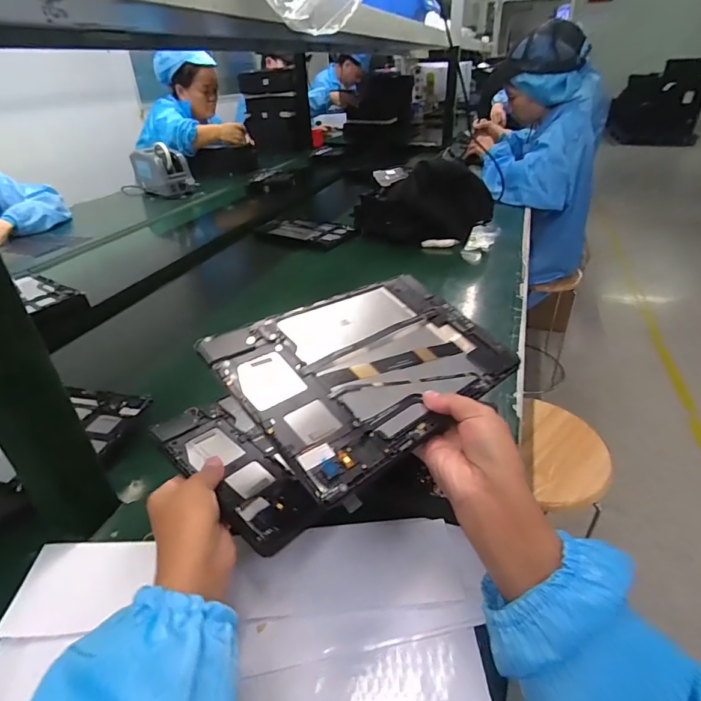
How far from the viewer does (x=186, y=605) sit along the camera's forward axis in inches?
9.43

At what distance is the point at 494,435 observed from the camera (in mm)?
278

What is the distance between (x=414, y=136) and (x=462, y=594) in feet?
9.119

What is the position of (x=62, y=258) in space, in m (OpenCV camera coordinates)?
(-0.690, -0.221, 1.045)

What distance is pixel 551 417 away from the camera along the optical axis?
934mm

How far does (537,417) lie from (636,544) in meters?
0.529

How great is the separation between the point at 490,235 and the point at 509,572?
1088 mm

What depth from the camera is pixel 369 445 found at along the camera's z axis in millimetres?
287

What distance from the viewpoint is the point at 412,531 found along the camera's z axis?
1.245 feet

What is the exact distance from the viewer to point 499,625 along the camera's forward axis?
0.255 m

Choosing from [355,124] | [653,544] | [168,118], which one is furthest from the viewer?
[355,124]

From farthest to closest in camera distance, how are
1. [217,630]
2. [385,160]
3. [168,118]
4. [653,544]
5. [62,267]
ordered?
[385,160] > [168,118] > [653,544] > [62,267] > [217,630]

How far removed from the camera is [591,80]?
1903mm

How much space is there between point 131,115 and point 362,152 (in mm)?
1395

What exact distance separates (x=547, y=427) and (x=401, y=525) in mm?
657

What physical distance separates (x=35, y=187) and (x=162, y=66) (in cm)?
73.2

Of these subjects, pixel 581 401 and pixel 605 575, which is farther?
pixel 581 401

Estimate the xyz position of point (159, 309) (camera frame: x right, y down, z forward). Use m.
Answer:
(-0.318, -0.067, 0.725)

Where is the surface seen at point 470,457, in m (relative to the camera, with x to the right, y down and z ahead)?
(0.077, 0.069, 0.282)

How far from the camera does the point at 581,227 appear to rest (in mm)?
1378

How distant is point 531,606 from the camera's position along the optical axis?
0.245 m

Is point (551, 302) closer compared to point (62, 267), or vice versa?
point (62, 267)

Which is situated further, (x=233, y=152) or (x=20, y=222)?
(x=233, y=152)
